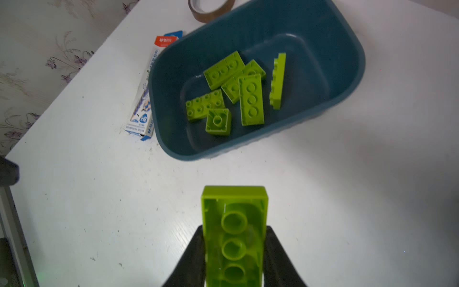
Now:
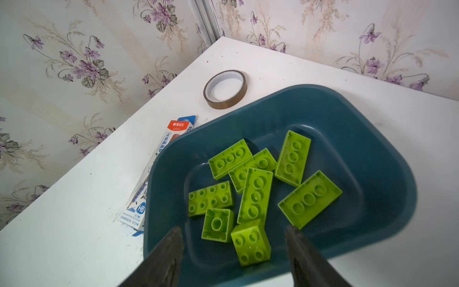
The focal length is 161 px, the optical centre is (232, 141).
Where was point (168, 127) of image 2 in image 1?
[155, 43]
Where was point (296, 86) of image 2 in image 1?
out of view
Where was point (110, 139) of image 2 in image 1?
[93, 62]
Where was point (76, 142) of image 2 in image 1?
[54, 66]
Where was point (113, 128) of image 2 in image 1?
[91, 52]
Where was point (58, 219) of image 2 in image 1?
[65, 138]
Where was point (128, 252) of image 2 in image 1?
[139, 153]
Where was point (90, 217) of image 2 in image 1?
[96, 132]
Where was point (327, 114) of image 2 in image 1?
[311, 18]
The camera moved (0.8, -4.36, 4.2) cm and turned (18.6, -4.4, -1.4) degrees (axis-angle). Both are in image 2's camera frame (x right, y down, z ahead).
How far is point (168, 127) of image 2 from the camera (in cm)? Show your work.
Match in image 1: (155, 43)
Lens distortion: small, but non-square pixels can throw off triangulation
Depth: about 31.8 cm
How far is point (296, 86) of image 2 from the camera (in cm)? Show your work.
Match in image 1: out of view, so can't triangulate
Depth: about 20.1 cm
